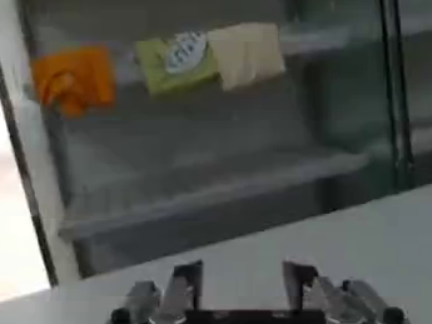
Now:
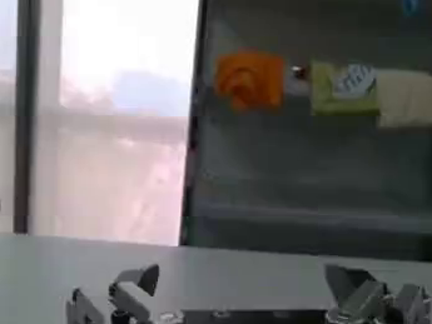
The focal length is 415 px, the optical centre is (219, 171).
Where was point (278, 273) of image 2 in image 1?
[78, 311]
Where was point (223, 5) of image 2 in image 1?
[41, 4]
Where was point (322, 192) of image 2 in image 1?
[205, 169]
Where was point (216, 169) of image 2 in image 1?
[92, 179]
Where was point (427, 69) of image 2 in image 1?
[274, 14]
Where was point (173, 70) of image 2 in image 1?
hidden
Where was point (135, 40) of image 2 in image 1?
out of view
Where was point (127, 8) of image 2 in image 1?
out of view
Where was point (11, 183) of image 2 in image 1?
out of view
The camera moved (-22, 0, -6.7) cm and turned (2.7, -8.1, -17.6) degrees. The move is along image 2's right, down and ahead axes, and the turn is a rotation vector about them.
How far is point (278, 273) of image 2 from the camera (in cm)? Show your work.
In image 1: (78, 311)
Lens distortion: small
Corrected for the turn = (78, 311) rotated by (-2.7, 8.1, 17.6) degrees = (101, 287)
Parallax in x = 101 - 278 = -177 px
Pixels from centre = 101 - 219 = -118 px
Depth = (focal length * move right - pixels from centre * move ahead) / parallax = (415 * (-22) - (-118) * (-6.7)) / (-177) = (-9130 - 790.6) / (-177) = -9920.6 / (-177) = 56.0 cm
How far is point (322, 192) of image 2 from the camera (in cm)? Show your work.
In image 1: (205, 169)
Lens distortion: small
Corrected for the turn = (205, 169) rotated by (-2.7, 8.1, 17.6) degrees = (261, 193)
Parallax in x = 261 - 322 = -61 px
Pixels from centre = 261 - 219 = 42 px
Depth = (focal length * move right - pixels from centre * move ahead) / parallax = (415 * (-22) - 42 * (-6.7)) / (-61) = (-9130 - (-281.4)) / (-61) = -8848.6 / (-61) = 145.1 cm
